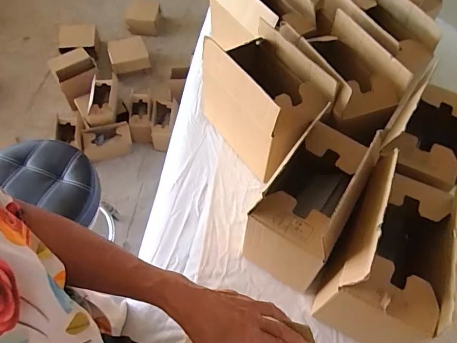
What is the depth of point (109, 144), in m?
1.459
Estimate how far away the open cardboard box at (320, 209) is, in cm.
64.3
